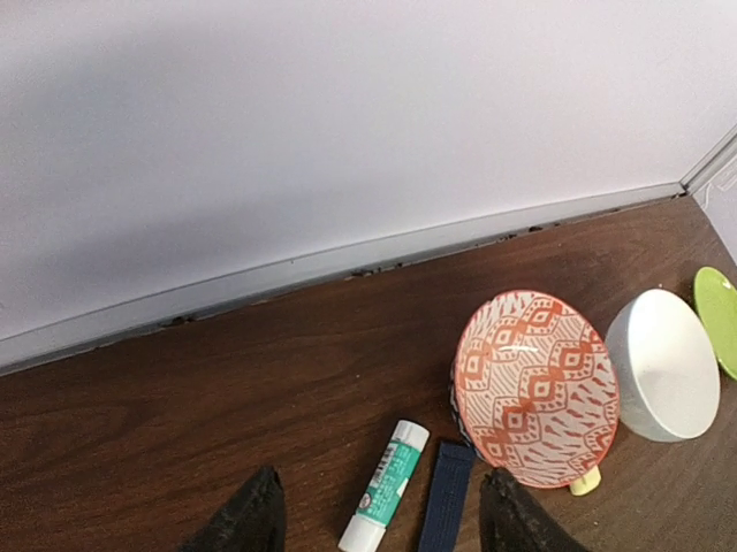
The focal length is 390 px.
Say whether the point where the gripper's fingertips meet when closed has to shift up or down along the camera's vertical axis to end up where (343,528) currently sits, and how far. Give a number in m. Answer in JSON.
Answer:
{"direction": "down", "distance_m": 0.083}

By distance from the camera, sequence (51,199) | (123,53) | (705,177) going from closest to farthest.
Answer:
(123,53) < (51,199) < (705,177)

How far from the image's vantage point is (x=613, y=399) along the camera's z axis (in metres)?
0.205

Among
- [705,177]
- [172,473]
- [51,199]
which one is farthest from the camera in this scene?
[705,177]

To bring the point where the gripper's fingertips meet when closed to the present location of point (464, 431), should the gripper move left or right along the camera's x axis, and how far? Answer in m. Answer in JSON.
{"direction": "right", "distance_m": 0.043}

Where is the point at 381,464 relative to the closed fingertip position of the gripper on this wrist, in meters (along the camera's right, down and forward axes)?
(0.001, 0.045, 0.109)

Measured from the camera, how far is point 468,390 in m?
0.231

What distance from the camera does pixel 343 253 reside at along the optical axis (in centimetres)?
28.2

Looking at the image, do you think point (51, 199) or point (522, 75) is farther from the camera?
point (522, 75)

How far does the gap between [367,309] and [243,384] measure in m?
0.094

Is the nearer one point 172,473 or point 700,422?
point 172,473

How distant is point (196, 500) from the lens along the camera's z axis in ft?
0.586

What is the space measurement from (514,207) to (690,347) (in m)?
0.206

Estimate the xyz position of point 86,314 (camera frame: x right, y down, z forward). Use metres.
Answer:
(-0.195, 0.018, 0.210)

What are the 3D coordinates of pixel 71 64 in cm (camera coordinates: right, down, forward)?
(-11.1, -8.1, 9.4)

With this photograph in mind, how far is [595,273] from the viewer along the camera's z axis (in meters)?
0.328

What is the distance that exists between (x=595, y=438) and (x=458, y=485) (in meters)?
0.089

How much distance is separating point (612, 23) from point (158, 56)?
246 mm

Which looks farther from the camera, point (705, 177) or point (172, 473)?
point (705, 177)

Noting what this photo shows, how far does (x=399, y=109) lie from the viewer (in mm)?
189

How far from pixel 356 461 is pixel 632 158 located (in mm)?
415

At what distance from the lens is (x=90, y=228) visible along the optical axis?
0.534 feet

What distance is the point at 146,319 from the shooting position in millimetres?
221

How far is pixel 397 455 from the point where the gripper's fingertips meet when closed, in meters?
0.115

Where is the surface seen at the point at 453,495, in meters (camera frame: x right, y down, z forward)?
(0.046, 0.126, 0.210)

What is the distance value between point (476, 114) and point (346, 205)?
3.95 inches

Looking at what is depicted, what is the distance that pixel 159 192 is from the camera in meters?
0.169
